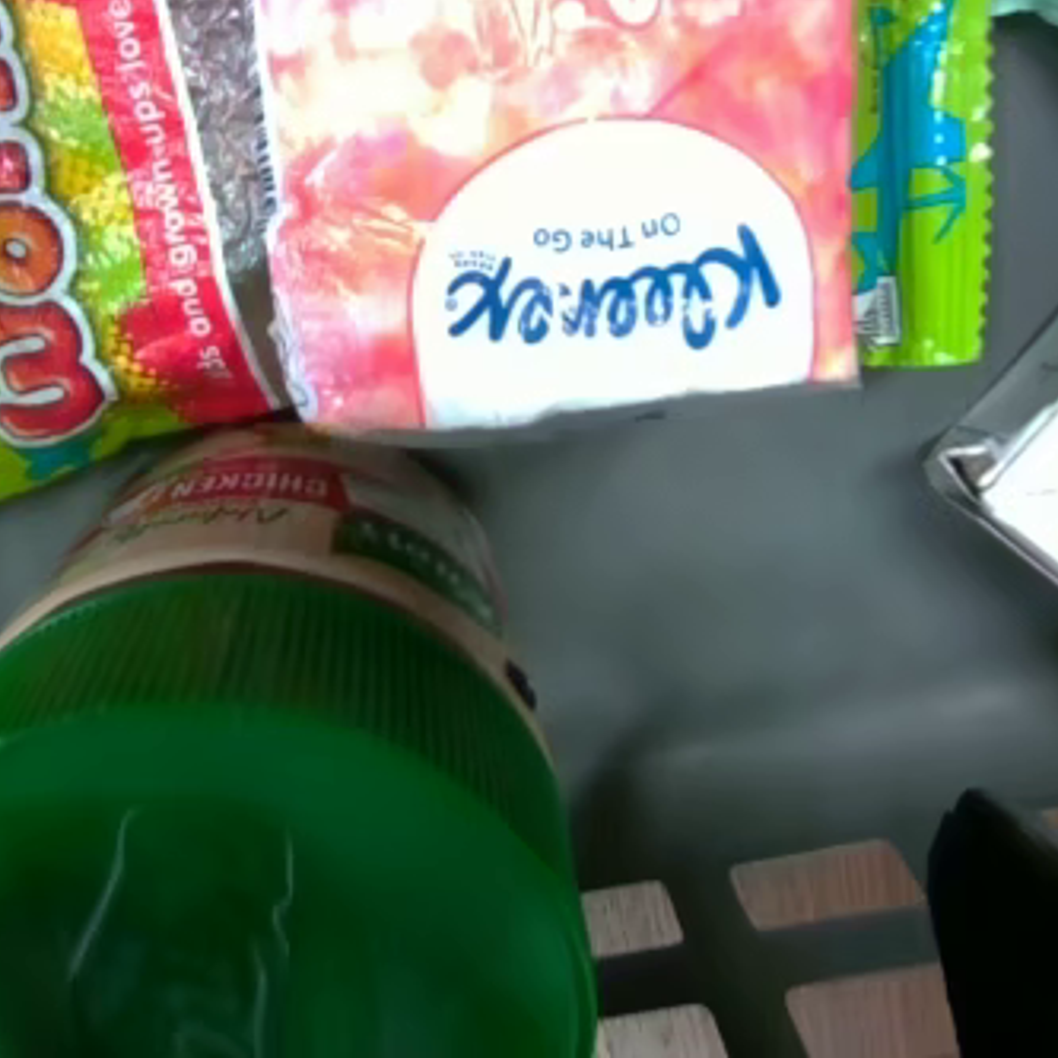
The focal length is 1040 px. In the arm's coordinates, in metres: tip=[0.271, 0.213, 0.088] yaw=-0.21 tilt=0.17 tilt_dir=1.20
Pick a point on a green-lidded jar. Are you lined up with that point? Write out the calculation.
Green-lidded jar: pixel (211, 856)
Going straight down, the gripper lands at: (398, 852)
Offset right in the image ≈ -0.014 m
Offset up in the image ≈ 0.011 m
Image right, in the arm's axes = (cos(yaw), sin(yaw)) = (cos(-0.21), sin(-0.21)) = (0.978, -0.208)
Image up, in the arm's axes = (-sin(yaw), cos(yaw)) = (0.208, 0.978)
Move = offset right × image right + offset up × image up = -0.014 × (0.978, -0.208) + 0.011 × (0.208, 0.978) = (-0.011, 0.014) m
New position = tip + move = (0.271, 0.213) + (-0.011, 0.014) = (0.260, 0.227) m
Length of the move = √((-0.011)² + 0.014²) = 0.018 m
Lined up (within 0.02 m)? 0.018 < 0.02, so yes
